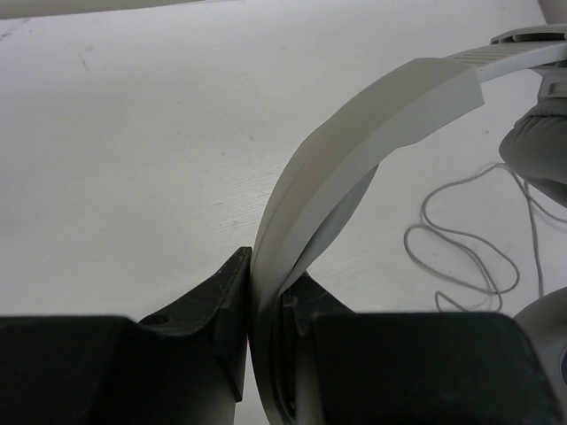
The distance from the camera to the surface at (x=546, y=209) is 57.5 cm.
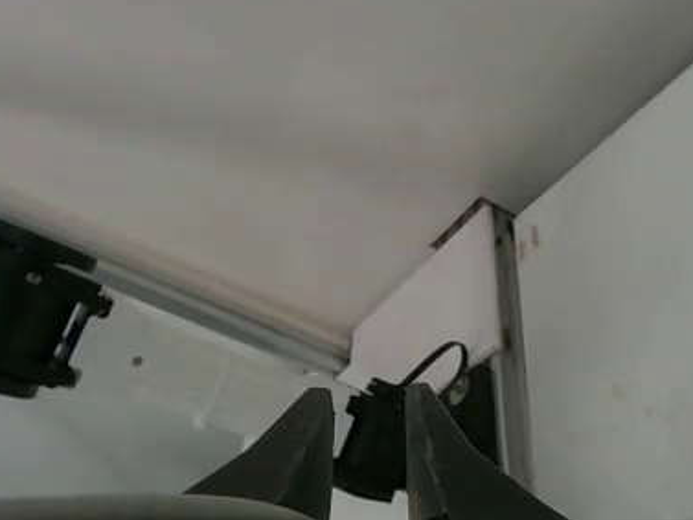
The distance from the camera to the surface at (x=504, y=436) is 57.4 cm.
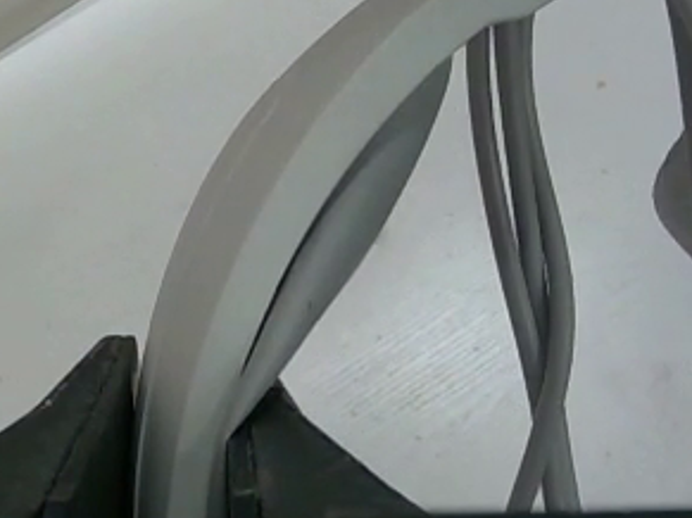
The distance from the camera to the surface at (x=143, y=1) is 66.7 cm.
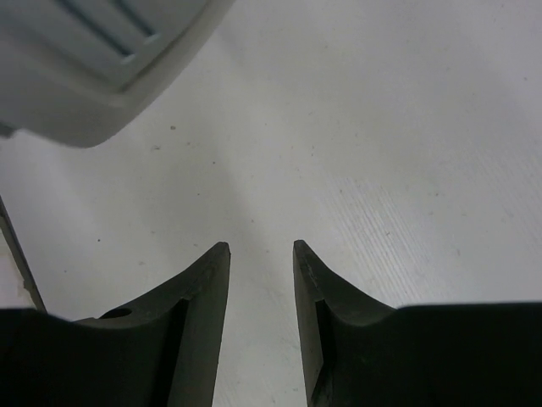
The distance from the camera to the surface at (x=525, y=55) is 31.7 cm.
